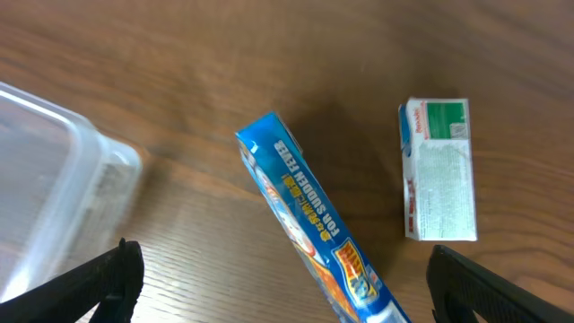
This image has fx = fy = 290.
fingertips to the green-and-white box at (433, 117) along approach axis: 16.7 cm
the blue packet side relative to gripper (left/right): right
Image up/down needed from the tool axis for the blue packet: down
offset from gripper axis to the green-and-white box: right 12.5 cm and up 0.2 cm
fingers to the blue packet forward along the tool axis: 3.6 cm
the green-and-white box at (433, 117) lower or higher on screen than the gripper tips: higher
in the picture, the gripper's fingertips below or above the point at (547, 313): above
